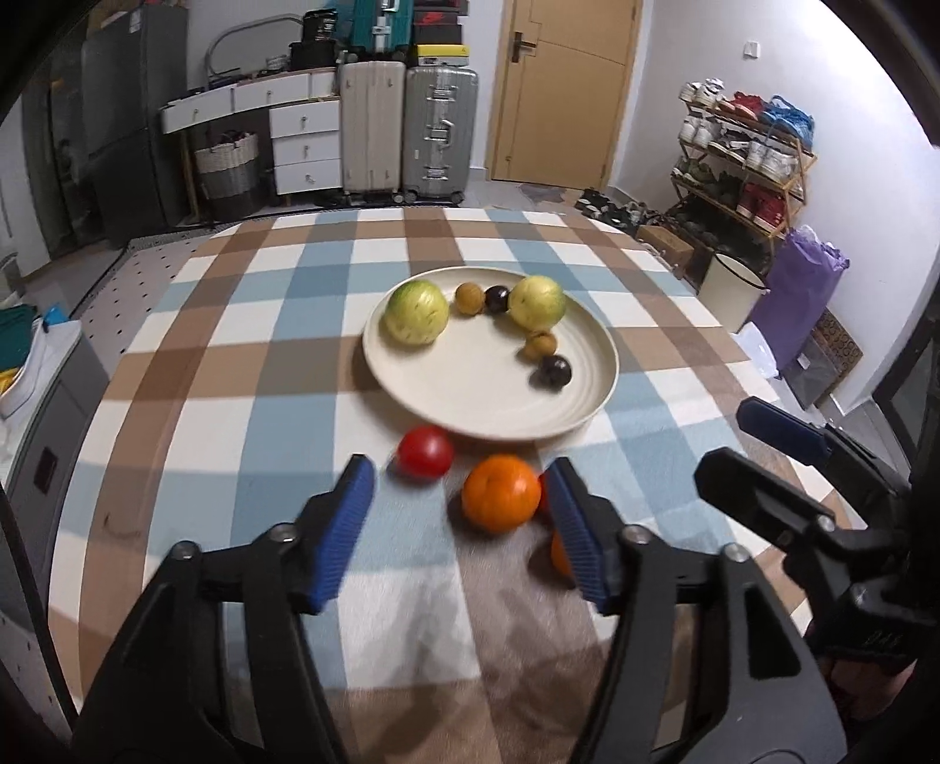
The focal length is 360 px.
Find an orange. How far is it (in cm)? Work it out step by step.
Position in the image: (500, 494)
Endpoints: (483, 529), (519, 458)
Span in the image = √((519 − 483)² + (529 − 458)²) = 80 px
Physical span ≈ 4.1 cm
Depth = focal length × physical span ÷ span in the image = 360 × 4.1 ÷ 80 = 18.4 cm
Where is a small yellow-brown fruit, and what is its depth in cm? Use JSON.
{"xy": [468, 298], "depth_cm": 31.1}
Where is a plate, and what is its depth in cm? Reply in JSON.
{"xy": [468, 383], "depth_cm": 26.7}
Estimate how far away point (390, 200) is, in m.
1.69
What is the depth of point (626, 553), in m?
0.07
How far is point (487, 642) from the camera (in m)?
0.14
